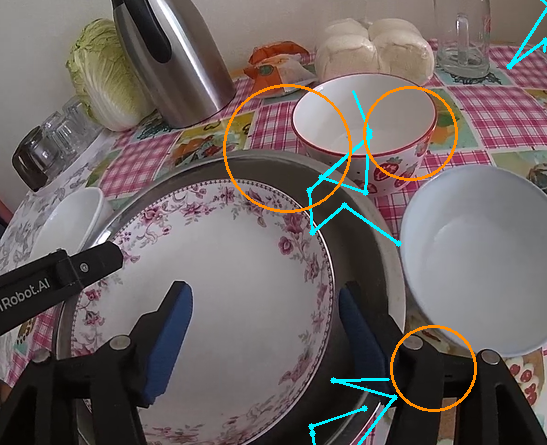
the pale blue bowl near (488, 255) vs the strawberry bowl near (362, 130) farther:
The strawberry bowl
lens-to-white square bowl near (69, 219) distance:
27.3 centimetres
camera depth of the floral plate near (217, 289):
18.2 centimetres
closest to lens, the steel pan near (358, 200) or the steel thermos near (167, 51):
The steel pan
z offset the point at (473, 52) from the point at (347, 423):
16.3 centimetres
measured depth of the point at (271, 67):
33.5 centimetres
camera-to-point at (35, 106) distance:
57.4 centimetres
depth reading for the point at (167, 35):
29.0 centimetres
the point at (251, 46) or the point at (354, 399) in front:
The point at (354, 399)
